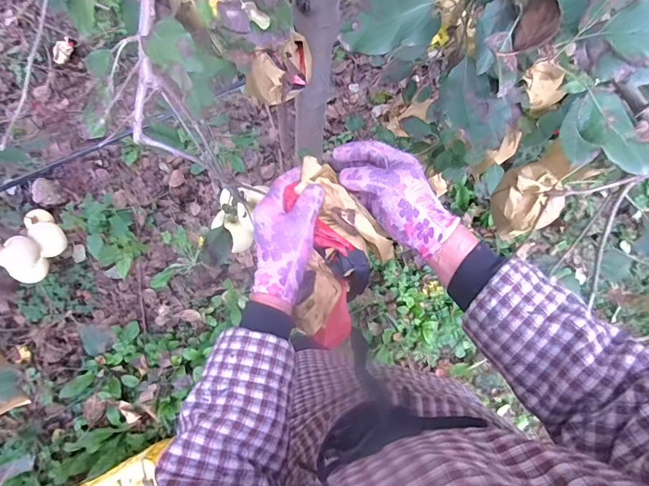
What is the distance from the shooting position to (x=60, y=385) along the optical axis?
1.152 metres

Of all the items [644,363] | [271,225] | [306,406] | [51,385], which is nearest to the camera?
[644,363]

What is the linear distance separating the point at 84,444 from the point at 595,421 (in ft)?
4.273

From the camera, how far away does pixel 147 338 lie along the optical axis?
128.2 cm

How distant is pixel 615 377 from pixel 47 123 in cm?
186.4

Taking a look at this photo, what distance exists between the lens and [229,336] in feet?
1.285

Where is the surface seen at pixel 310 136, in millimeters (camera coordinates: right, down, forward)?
(-37, -287, 1046)

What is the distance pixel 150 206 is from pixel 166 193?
2.80 inches

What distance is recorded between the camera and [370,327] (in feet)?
4.026

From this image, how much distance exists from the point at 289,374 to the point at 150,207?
118.7 cm

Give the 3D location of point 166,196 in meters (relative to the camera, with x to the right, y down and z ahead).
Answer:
(-0.573, -0.170, 1.410)

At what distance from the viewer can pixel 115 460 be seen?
110.9 centimetres

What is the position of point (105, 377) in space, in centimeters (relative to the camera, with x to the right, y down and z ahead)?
(-67.3, 41.5, 119.5)

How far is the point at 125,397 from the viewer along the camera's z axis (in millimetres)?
1167

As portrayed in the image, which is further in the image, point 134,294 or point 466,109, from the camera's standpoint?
point 134,294

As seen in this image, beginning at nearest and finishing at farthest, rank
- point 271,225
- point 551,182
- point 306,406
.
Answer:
point 271,225, point 551,182, point 306,406

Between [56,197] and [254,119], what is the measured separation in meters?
0.761

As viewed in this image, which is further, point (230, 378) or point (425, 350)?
point (425, 350)

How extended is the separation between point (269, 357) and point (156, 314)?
3.555 ft

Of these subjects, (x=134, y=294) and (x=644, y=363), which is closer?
(x=644, y=363)

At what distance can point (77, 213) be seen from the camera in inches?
51.88

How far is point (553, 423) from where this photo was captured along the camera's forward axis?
351 millimetres

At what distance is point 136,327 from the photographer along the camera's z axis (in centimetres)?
126.0
